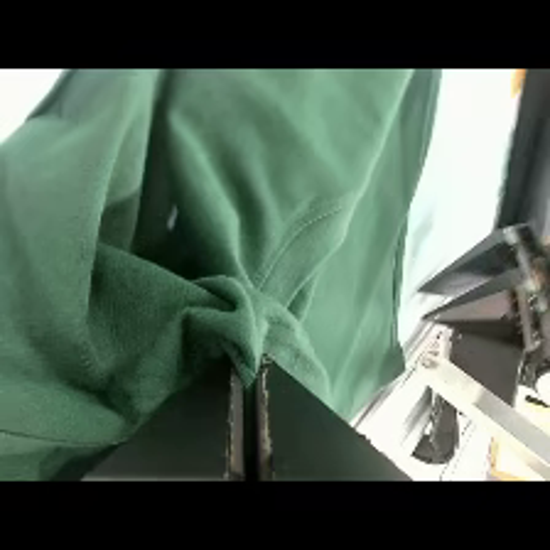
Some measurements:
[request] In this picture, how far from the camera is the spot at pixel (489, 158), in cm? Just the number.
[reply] 54
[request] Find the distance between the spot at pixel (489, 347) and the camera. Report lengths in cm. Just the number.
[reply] 57
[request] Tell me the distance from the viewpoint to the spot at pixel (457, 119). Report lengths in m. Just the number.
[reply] 0.45
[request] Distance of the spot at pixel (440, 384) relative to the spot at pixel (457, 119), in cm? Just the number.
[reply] 25
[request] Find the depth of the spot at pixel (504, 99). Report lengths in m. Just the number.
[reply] 0.52
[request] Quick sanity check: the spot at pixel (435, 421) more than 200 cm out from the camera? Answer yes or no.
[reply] No.
